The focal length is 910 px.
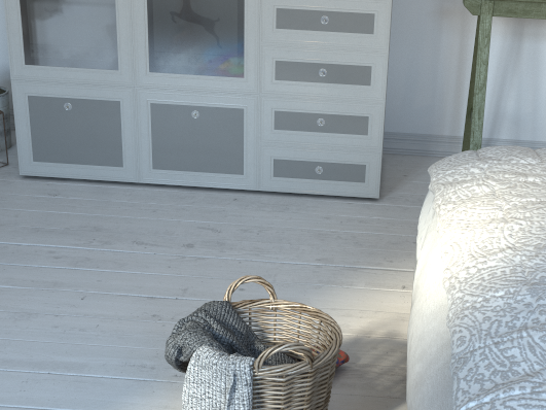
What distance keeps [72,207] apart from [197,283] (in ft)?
2.73

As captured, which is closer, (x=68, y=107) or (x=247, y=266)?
(x=247, y=266)

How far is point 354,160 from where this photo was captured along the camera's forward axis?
11.6ft

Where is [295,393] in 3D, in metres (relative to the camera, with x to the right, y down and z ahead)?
(0.04, 0.37, 1.79)

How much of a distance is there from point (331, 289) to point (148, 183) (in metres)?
1.19

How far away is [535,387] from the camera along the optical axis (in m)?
1.11

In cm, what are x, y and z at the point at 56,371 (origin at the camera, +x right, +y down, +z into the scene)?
(-54, 42, 231)

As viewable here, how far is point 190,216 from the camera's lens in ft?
11.0

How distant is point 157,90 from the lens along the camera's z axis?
354 centimetres

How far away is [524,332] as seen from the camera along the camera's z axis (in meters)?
1.25

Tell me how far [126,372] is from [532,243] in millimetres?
1168

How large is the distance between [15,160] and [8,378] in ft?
6.07

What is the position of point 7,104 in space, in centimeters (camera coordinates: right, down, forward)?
(-114, -43, 407)

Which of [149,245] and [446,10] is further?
[446,10]

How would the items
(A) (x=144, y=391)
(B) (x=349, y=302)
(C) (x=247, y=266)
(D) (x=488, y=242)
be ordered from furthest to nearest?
1. (C) (x=247, y=266)
2. (B) (x=349, y=302)
3. (A) (x=144, y=391)
4. (D) (x=488, y=242)

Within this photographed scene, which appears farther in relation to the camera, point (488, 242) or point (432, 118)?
point (432, 118)

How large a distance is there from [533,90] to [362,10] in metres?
1.14

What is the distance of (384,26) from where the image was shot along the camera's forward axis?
334cm

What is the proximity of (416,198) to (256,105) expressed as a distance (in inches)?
28.8

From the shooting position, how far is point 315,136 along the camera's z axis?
11.5ft

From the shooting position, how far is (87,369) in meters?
2.31

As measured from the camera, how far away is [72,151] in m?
3.67

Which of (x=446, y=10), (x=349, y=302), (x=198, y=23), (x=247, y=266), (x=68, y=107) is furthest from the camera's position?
(x=198, y=23)
